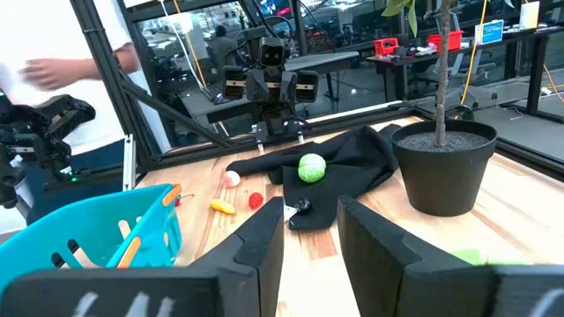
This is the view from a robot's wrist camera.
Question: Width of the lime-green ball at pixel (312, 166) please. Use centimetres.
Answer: 4.7cm.

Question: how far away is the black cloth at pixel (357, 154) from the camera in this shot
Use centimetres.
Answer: 53.6cm.

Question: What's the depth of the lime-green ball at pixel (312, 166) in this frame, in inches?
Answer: 19.8in.

